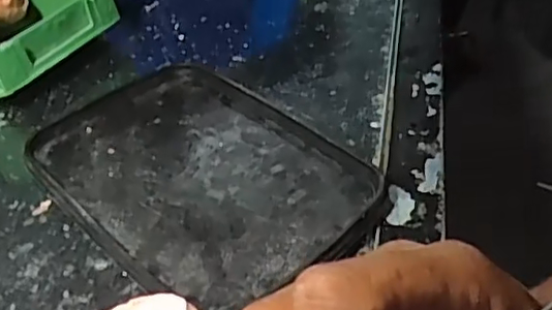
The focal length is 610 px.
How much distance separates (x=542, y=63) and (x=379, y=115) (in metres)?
1.475

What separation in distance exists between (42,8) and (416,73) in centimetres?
28.5

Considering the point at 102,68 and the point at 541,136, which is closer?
the point at 102,68

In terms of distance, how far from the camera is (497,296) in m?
0.155

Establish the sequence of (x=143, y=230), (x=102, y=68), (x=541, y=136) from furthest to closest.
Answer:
1. (x=541, y=136)
2. (x=102, y=68)
3. (x=143, y=230)

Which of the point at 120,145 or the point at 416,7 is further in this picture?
the point at 416,7

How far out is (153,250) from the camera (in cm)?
29.2

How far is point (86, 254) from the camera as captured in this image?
0.979 ft

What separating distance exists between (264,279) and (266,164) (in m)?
0.076

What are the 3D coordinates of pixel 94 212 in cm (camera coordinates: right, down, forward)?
(-8.9, 2.8, 31.6)

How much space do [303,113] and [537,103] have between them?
1.432 metres

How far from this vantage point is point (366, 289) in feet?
0.438

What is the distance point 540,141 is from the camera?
1.600 meters

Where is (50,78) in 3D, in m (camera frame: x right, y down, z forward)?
(-0.145, -0.051, 0.409)

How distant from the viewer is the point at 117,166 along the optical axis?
341 mm

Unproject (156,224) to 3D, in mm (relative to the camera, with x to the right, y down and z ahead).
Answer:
(-57, 33, 306)

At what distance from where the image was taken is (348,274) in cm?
13.5

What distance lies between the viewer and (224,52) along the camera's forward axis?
1.406 feet

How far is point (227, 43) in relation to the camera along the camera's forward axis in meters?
0.436

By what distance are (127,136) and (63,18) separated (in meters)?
0.107

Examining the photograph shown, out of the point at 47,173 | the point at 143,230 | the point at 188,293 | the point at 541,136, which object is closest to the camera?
the point at 188,293

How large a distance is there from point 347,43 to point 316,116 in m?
0.084
